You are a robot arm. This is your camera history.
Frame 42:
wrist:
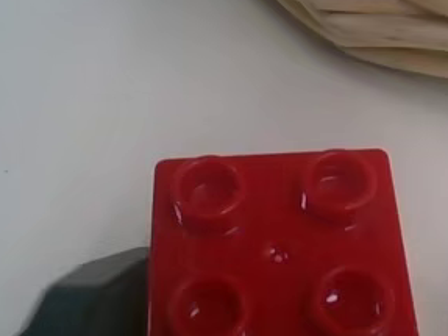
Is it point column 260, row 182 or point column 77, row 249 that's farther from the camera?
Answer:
Point column 77, row 249.
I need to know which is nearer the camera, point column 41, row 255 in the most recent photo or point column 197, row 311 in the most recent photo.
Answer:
Point column 197, row 311 in the most recent photo.
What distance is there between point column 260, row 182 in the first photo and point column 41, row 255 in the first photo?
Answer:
4.6 centimetres.
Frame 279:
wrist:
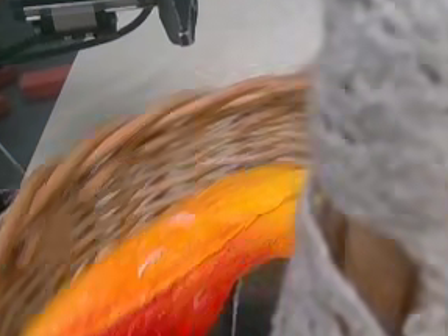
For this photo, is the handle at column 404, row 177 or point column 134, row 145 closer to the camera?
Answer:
The handle at column 404, row 177.
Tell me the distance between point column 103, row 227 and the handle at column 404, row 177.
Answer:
16.2 centimetres.
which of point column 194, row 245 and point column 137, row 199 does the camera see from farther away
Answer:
Point column 137, row 199.
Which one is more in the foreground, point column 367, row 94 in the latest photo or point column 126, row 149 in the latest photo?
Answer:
Point column 367, row 94 in the latest photo.
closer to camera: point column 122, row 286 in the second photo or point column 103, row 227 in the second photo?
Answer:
Point column 122, row 286 in the second photo.
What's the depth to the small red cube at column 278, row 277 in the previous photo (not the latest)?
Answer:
7.6 centimetres.
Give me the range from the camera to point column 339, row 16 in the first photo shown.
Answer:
10.7 centimetres.
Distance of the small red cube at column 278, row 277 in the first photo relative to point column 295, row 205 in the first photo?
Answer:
1.1 centimetres.
